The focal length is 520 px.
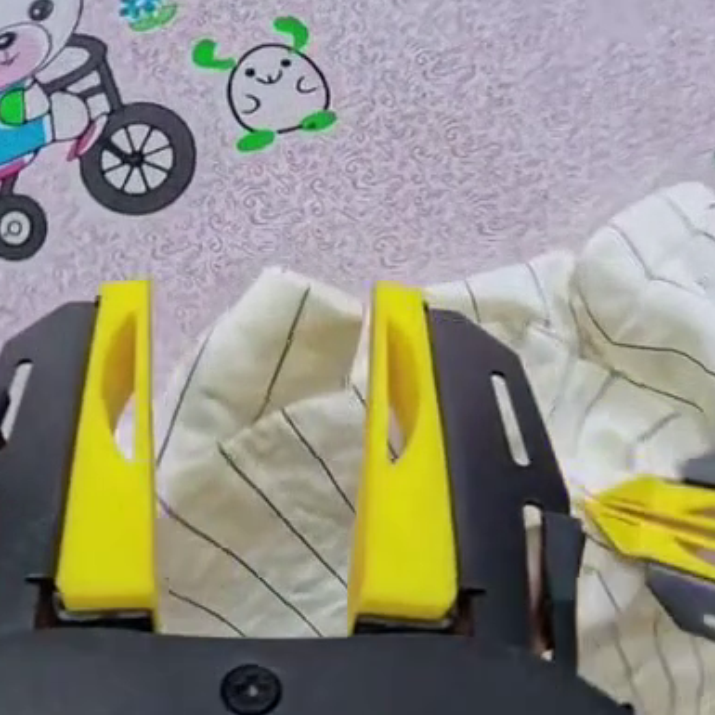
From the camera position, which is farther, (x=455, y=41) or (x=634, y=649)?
(x=634, y=649)

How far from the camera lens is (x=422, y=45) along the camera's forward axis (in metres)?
0.194

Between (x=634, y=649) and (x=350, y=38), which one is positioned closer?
(x=350, y=38)

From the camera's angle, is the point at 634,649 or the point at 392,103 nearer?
the point at 392,103

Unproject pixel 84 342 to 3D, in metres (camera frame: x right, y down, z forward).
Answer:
(-0.051, -0.002, 0.089)

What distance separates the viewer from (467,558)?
0.244ft

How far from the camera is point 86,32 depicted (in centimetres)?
16.8

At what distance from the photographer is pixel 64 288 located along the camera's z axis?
0.628 feet

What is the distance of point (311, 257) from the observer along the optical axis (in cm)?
20.6

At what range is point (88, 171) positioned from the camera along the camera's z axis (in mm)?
183

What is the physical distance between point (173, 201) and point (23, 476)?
150mm

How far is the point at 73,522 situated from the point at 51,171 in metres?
0.174

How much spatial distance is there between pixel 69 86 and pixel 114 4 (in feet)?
0.133

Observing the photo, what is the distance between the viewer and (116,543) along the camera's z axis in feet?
0.214

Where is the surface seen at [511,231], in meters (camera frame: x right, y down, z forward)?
(0.067, -0.052, 0.217)

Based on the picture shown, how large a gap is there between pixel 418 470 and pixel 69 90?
0.201 meters

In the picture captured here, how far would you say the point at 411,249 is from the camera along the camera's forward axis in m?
0.212

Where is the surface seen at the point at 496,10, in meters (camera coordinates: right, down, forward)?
(0.068, -0.147, 0.195)

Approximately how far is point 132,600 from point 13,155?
7.82 inches

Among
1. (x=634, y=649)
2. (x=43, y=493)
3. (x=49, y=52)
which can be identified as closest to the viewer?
(x=43, y=493)

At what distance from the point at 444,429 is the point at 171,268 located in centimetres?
14.8

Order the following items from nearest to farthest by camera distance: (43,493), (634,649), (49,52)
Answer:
(43,493)
(49,52)
(634,649)

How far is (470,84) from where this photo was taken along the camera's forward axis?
0.201 m
